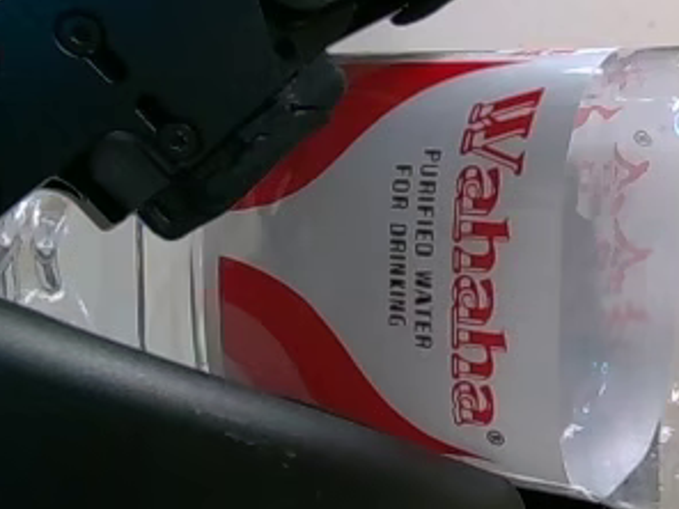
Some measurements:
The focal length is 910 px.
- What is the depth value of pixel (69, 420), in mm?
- around 59 mm
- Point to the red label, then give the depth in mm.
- (397, 264), 97 mm
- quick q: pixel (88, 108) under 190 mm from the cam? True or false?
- true
